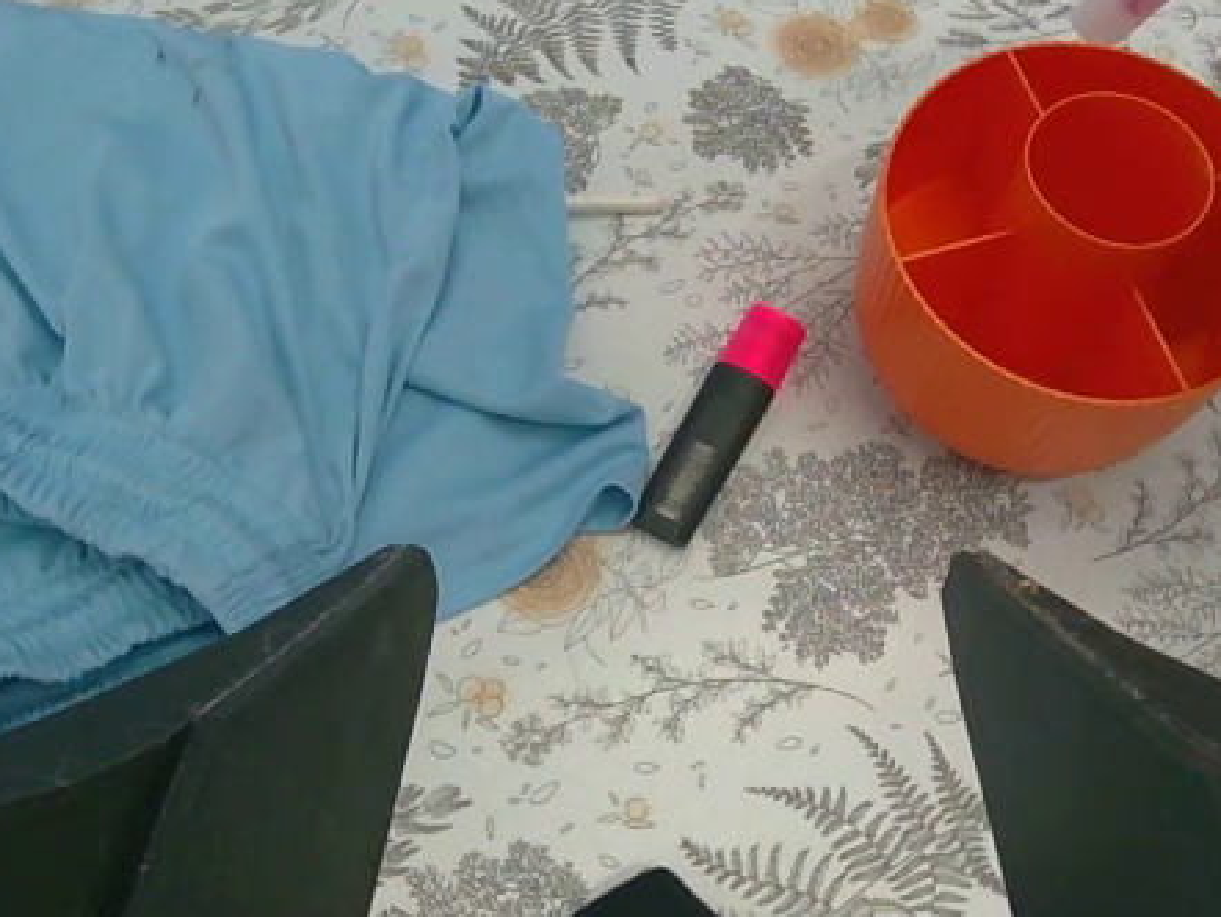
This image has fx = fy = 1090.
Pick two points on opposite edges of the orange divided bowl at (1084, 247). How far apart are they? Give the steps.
Physical size ≈ 14.9 cm
Edges: (927, 97), (1200, 408)
Size in pixels = √((1200 - 927)² + (408 - 97)²) = 414 px
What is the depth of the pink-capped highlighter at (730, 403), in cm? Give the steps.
Physical size ≈ 10.4 cm
Edges: (655, 534), (782, 314)
Size in pixels = √((782 - 655)² + (534 - 314)²) = 254 px
Depth = focal length · physical size / size in pixels = 1090 · 10.4 / 254 = 44.6 cm
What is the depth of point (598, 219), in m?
0.471
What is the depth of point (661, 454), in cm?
42.7
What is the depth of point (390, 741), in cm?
13.1
